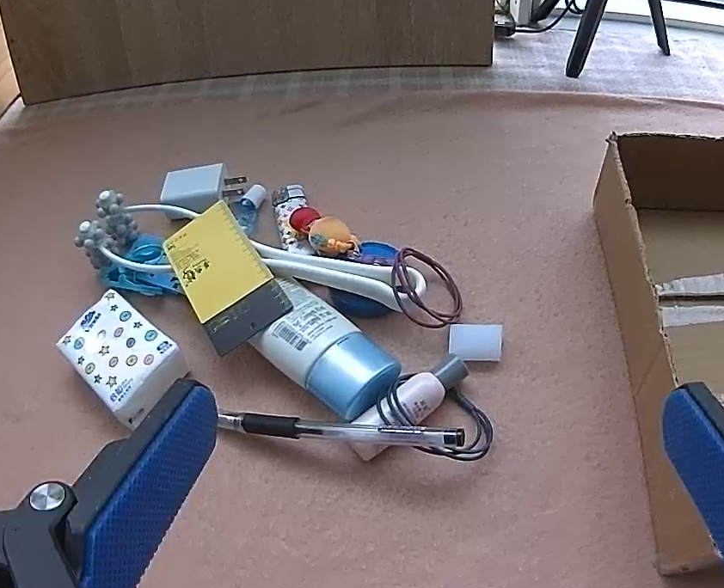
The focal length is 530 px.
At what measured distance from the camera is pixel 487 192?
1.191ft

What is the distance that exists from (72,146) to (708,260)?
21.90 inches

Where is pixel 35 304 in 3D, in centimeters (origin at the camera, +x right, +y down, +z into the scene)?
(-24.6, 1.5, 34.4)

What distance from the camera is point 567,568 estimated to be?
21.6 cm

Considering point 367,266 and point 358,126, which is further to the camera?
point 358,126

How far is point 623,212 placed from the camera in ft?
0.87

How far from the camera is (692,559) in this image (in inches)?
6.76

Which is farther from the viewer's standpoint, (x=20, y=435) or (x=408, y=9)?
(x=408, y=9)

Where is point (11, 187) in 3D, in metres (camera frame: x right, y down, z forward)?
(-0.348, -0.090, 0.431)

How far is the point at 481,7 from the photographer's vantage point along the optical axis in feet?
1.39

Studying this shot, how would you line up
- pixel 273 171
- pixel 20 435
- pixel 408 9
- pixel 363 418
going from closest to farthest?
pixel 363 418, pixel 20 435, pixel 273 171, pixel 408 9

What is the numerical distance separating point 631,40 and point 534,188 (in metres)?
0.29

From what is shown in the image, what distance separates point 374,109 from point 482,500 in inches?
12.67

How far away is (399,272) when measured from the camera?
0.29 meters

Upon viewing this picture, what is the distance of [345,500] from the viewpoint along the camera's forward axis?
0.826 feet

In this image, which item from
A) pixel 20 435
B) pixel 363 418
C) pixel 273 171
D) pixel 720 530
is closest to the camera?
pixel 720 530

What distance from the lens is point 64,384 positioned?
304 millimetres

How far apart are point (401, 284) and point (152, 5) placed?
1.294ft

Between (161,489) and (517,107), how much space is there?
41.6 cm

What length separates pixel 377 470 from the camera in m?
0.26

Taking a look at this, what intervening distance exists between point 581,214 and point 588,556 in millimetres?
227

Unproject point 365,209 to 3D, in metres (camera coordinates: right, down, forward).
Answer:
(0.002, -0.058, 0.364)

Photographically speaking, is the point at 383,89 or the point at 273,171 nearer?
the point at 273,171
